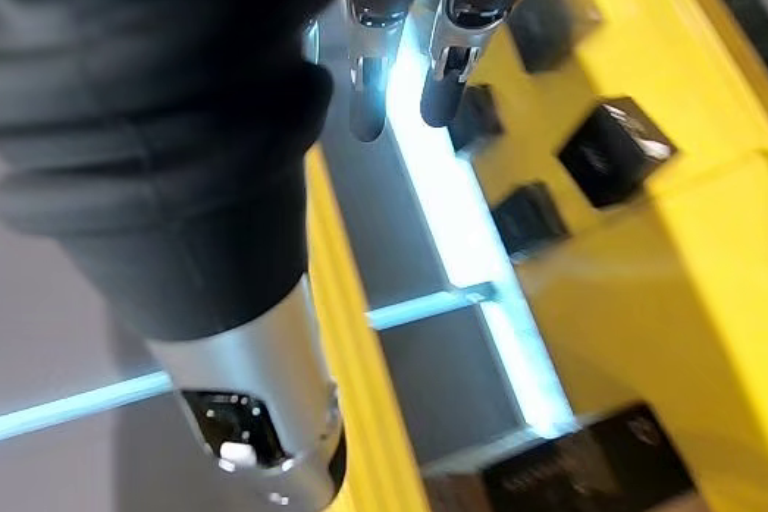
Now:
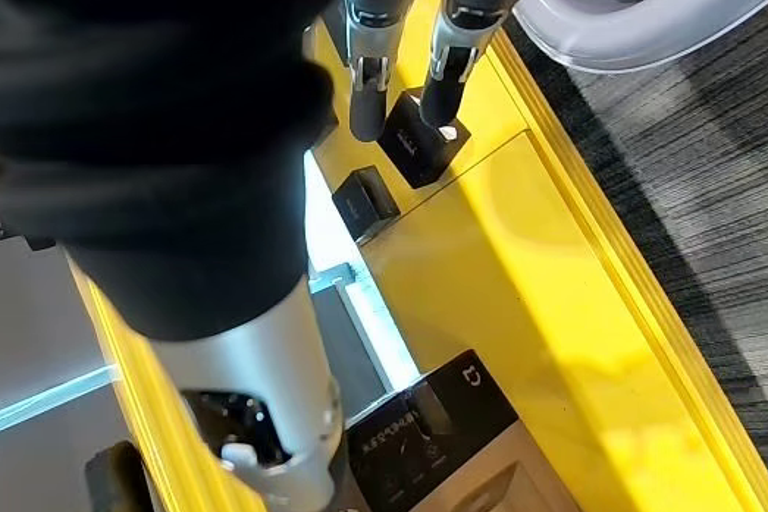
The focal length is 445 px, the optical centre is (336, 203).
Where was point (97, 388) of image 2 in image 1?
hidden
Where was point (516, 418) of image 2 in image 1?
[693, 485]
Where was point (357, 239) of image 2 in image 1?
[512, 258]
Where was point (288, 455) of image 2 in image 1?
on the gripper
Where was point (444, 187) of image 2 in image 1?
[634, 208]
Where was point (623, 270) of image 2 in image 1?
out of view
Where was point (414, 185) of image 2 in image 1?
[599, 205]
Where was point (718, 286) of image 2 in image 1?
out of view
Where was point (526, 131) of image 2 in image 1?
[764, 152]
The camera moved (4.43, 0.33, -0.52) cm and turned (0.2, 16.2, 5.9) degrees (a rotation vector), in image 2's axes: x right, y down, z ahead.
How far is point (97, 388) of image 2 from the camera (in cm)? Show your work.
Same point in image 1: hidden, so can't triangulate
Estimated depth ≈ 88.3 cm
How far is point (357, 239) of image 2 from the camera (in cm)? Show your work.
Same point in image 1: (512, 258)
Lens distortion: small
Without the rotation = (512, 258) rotated by (-0.2, -16.2, -5.9) degrees = (383, 245)
Shift in x = 383 − 357 = 26 px
Pixels from centre = 383 − 336 = 47 px
Depth = (focal length × move right − pixels from centre × move ahead) ÷ shift = (445 × 4.43 − 47 × (-0.52)) ÷ 26 = (1971.35 − (-24.44)) ÷ 26 = 1995.79 ÷ 26 = 76.8 cm
